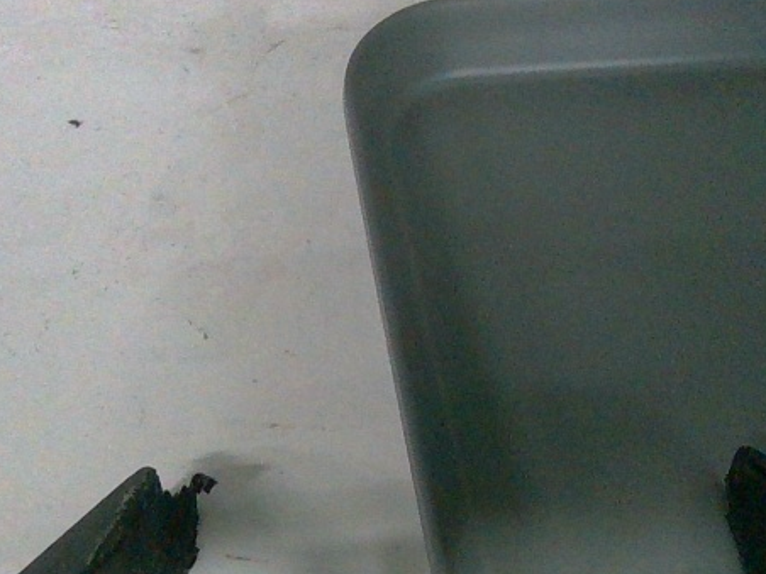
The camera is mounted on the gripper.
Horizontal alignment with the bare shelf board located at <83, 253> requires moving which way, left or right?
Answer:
Left
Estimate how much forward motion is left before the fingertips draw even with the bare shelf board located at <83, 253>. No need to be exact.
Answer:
4 cm
